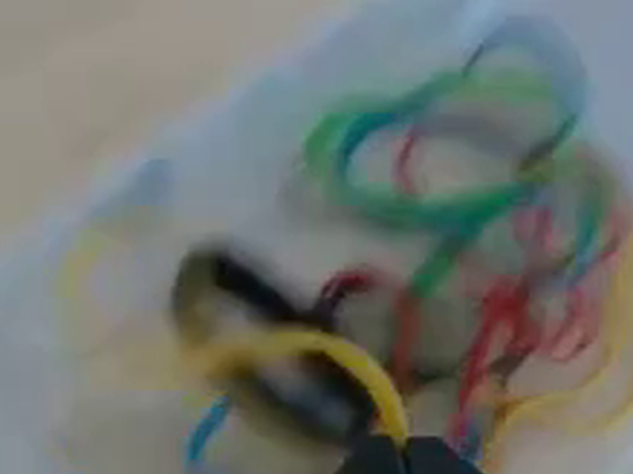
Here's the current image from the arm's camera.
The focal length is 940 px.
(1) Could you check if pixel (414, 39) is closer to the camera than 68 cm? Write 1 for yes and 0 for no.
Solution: 1
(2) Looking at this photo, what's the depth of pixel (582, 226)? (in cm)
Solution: 27.3 cm
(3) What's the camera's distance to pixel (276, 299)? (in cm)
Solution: 24.5 cm
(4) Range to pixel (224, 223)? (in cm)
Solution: 24.7 cm
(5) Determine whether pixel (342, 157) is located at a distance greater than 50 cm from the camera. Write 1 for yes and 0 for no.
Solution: 0
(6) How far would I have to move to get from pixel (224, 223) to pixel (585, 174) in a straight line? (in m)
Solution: 0.108 m
